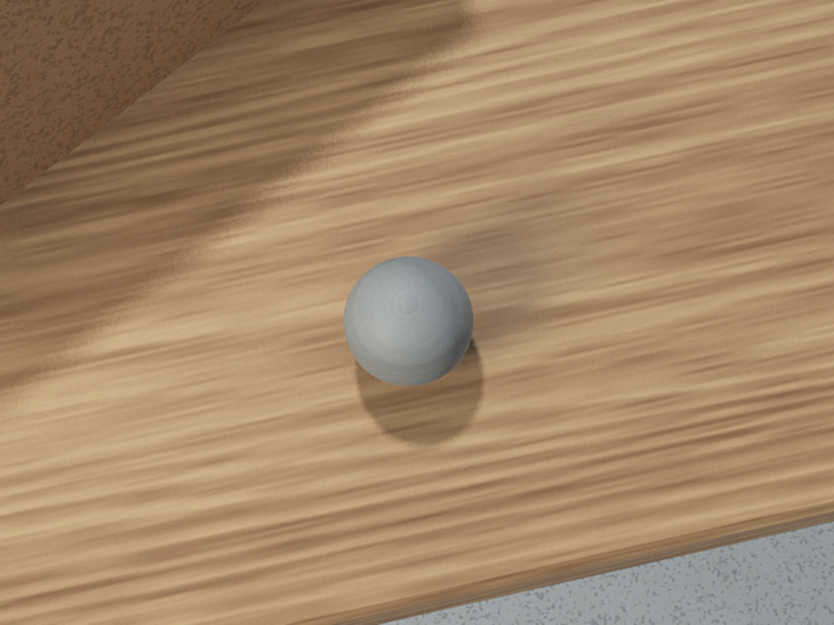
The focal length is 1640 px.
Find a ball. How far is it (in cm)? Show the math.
Position in the image: (408, 321)
Opposite edges: (343, 321), (473, 321)
Span in the image = 473 - 343 = 130 px
Real span ≈ 2.8 cm
Distance from the camera = focal length * real span / span in the image = 1640 * 2.8 / 130 = 35.3 cm
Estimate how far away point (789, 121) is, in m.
0.386
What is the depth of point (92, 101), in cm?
37.3
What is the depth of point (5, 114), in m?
0.350
